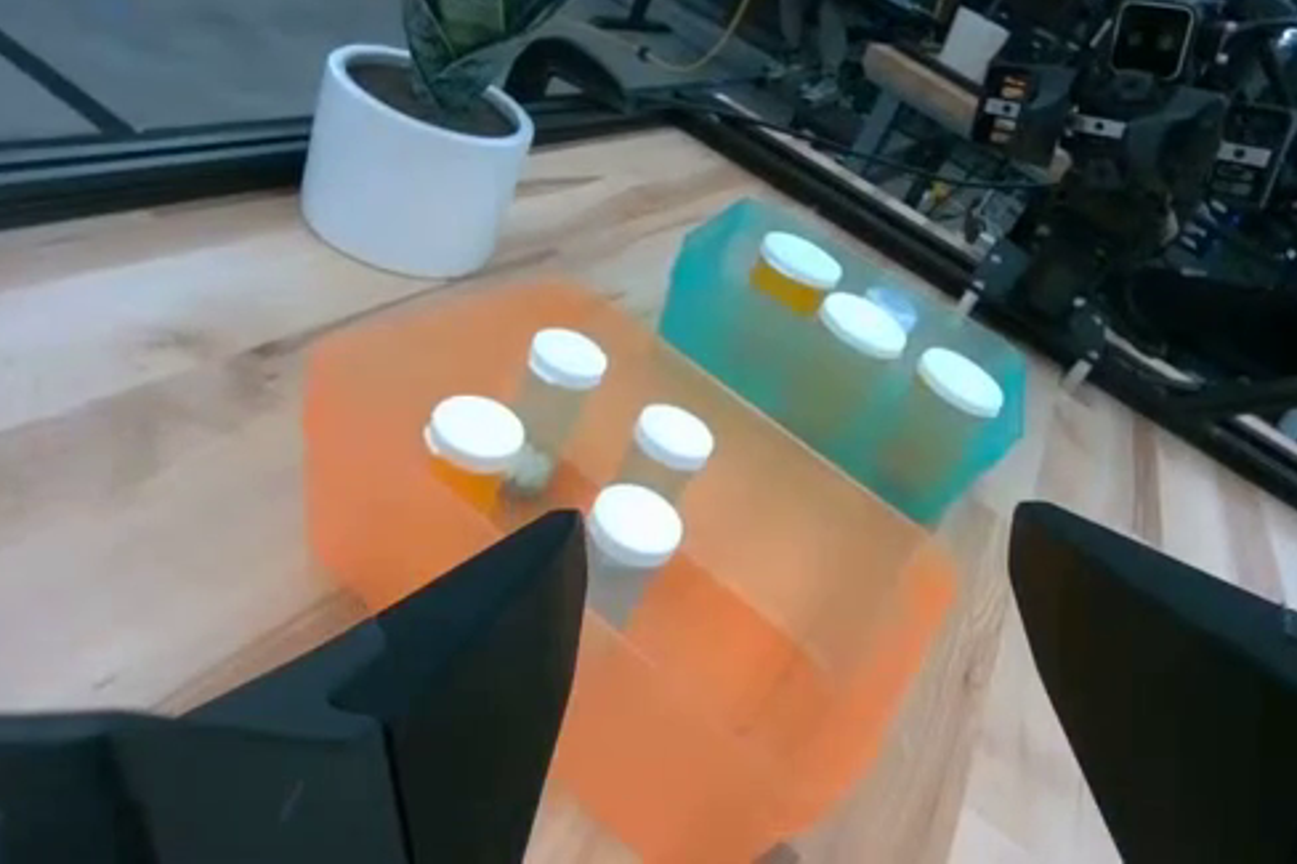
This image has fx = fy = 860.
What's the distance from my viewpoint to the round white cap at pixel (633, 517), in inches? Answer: It's 9.6 in away.
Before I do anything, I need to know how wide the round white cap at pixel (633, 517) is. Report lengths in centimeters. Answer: Around 2.6 cm, I'd say.
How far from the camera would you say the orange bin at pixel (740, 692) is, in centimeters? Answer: It's about 29.7 cm away.
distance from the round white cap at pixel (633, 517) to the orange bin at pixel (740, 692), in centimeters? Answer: 9.3 cm
